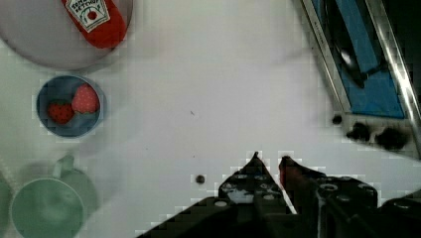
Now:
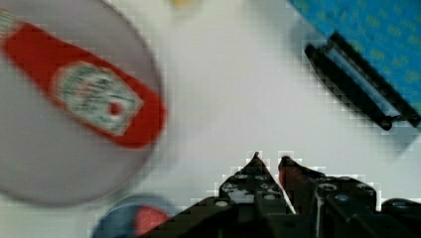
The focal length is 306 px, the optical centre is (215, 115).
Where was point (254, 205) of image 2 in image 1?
on the gripper
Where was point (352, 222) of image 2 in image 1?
on the gripper
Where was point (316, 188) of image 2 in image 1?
on the gripper
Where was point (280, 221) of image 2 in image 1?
on the gripper
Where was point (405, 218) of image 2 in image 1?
on the gripper
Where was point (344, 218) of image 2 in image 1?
on the gripper
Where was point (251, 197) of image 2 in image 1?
on the gripper
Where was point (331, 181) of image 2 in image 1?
on the gripper
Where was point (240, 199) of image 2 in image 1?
on the gripper
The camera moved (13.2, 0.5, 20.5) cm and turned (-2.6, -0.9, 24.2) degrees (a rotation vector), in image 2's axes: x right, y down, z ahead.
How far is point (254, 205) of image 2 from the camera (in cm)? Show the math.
In image 1: it moves with the camera, so can't triangulate
Estimated depth ≈ 10.9 cm
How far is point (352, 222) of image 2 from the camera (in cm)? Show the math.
In image 1: it moves with the camera, so can't triangulate
Estimated depth ≈ 10.3 cm
